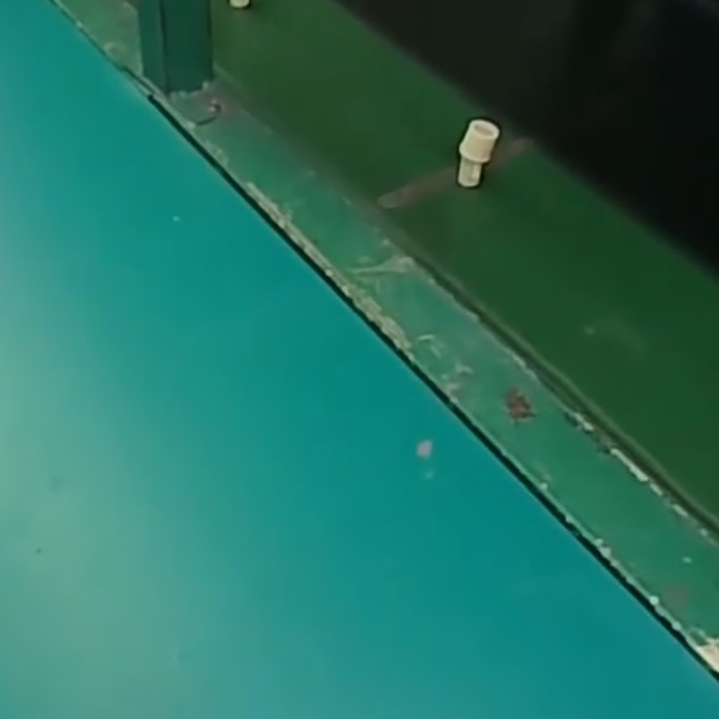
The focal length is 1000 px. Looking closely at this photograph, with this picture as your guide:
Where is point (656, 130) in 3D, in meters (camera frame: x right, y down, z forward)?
(0.267, -0.206, 0.913)

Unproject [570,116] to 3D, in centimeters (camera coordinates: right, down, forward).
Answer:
(20.1, -23.1, 96.0)

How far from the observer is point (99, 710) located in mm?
417

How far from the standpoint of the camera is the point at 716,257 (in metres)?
0.896

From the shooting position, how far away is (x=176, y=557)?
47.0 cm

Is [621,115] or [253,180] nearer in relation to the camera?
[253,180]

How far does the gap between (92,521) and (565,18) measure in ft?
2.243

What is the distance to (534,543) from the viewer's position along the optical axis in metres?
0.470

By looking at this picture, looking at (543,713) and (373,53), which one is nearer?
(543,713)

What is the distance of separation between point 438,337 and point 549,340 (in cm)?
6.9

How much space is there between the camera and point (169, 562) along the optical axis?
1.536 ft

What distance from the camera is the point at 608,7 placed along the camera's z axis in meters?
0.907

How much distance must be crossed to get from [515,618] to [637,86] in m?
0.619

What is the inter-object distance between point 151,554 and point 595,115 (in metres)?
0.657

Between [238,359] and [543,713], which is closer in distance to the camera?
[543,713]

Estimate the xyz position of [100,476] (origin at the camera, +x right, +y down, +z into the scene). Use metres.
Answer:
(-0.129, 0.059, 0.495)

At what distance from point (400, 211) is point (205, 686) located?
325 mm

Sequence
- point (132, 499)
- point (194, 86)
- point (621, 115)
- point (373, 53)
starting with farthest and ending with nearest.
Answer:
1. point (621, 115)
2. point (373, 53)
3. point (194, 86)
4. point (132, 499)

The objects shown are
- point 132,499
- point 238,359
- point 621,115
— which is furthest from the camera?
point 621,115

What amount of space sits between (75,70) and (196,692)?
47.6 cm

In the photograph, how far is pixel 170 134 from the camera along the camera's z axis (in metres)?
0.668

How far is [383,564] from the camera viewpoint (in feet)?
1.540

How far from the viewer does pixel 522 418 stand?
515 millimetres
